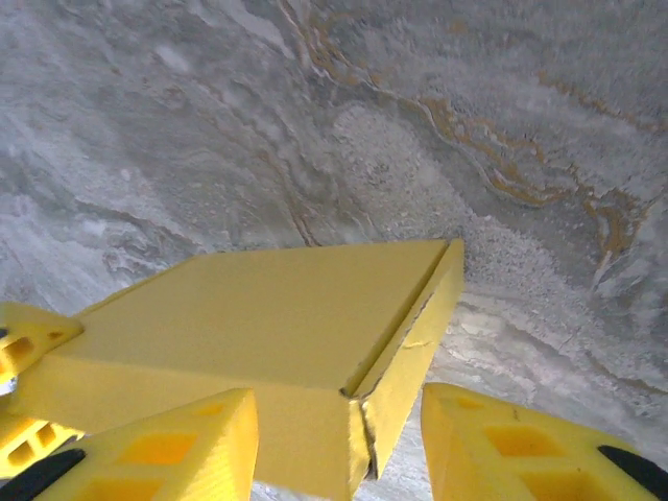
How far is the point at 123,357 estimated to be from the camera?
173 mm

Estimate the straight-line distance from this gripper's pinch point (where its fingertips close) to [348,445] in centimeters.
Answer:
3.0

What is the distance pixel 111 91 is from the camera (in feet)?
1.069

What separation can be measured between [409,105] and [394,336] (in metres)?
0.134

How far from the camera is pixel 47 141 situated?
15.27 inches

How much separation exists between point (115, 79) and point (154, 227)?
12.0cm

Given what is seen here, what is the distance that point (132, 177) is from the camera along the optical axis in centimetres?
34.6

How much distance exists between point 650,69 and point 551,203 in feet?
0.218

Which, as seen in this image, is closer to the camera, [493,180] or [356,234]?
[493,180]

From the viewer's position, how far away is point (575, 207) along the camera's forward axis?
19.8cm

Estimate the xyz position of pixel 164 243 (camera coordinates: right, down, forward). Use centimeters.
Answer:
(-14.8, -0.6, 35.2)

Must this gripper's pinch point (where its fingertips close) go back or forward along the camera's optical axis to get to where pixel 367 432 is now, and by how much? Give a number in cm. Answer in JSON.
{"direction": "forward", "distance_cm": 2.6}

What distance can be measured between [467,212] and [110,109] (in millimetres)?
296

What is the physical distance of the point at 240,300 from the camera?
209mm

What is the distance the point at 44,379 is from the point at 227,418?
0.170 metres

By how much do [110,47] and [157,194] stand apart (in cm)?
11.6

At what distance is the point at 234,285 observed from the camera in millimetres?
234

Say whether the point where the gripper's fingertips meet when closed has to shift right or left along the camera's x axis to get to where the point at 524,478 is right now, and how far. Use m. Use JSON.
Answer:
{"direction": "right", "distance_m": 0.026}

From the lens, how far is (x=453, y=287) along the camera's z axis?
0.696ft

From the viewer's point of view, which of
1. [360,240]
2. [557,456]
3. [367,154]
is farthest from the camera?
[360,240]

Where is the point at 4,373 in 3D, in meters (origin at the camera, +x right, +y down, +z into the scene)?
(-0.154, 0.057, 0.188)

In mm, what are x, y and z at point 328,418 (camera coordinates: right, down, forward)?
(-2, 49, 118)

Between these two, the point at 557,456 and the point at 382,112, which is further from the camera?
the point at 382,112

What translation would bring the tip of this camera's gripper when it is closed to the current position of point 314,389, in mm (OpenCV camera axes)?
(-7, 6, 28)

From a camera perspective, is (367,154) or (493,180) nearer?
(493,180)

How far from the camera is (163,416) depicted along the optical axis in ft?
0.250

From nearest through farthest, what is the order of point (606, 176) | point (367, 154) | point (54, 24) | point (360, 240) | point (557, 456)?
point (557, 456), point (606, 176), point (367, 154), point (360, 240), point (54, 24)
